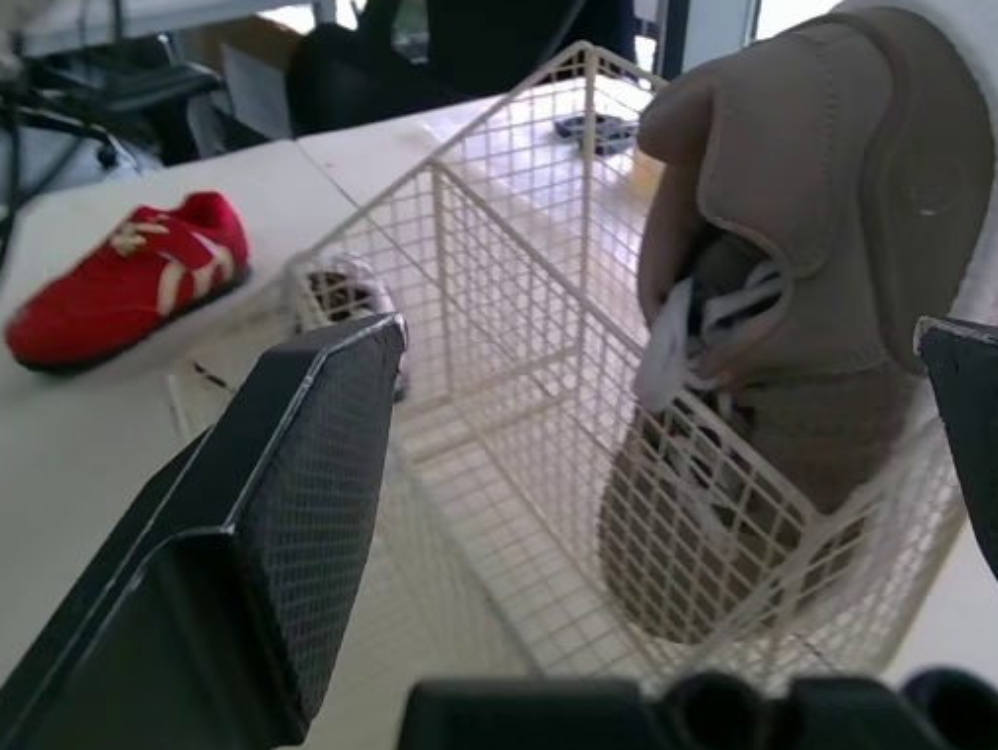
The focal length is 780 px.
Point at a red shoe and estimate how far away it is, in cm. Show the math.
Position in the image: (170, 261)
Opposite edges: (103, 246), (151, 332)
Span in pixels = sqrt((151 - 103)**2 + (332 - 246)**2) = 98 px
Real span ~ 6.8 cm
Depth = focal length * real span / span in pixels = 780 * 6.8 / 98 = 54.1 cm
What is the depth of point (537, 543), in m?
0.412
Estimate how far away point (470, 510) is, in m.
0.429
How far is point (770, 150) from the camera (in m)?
0.172
